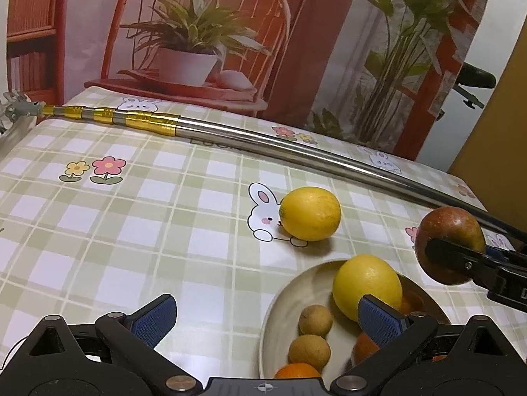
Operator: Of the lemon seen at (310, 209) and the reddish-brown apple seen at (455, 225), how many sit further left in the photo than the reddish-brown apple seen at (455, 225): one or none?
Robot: one
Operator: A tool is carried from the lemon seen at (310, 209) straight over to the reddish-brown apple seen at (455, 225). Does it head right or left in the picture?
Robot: right
